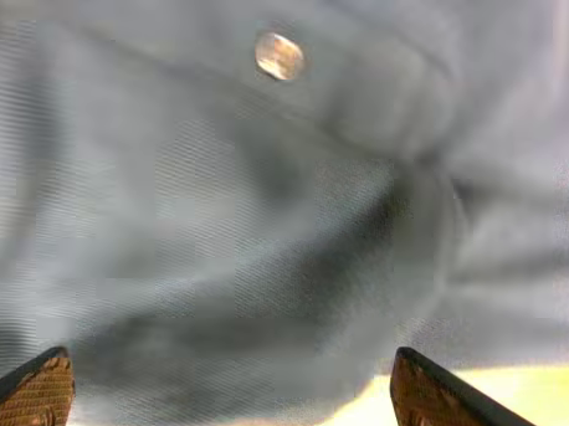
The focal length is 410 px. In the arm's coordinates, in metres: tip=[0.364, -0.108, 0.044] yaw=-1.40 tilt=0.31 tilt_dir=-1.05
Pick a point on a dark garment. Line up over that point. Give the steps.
Dark garment: at (173, 213)
Where the gripper would land: (188, 265)
Error right in the image ~ -0.005 m
Error up in the image ~ 0.020 m
Image right, in the arm's axes = (cos(yaw), sin(yaw)) = (cos(-1.40), sin(-1.40)) = (0.170, -0.985)
Image up, in the arm's axes = (-sin(yaw), cos(yaw)) = (0.985, 0.170)
Move = error right * image right + error up * image up = -0.005 * (0.170, -0.985) + 0.020 * (0.985, 0.170) = (0.019, 0.008) m
New position = tip + move = (0.364, -0.108) + (0.019, 0.008) = (0.383, -0.100) m
Length of the move = sqrt(0.019**2 + 0.008**2) = 0.021 m
Lined up already (within 0.02 m)? 0.021 >= 0.02, so no
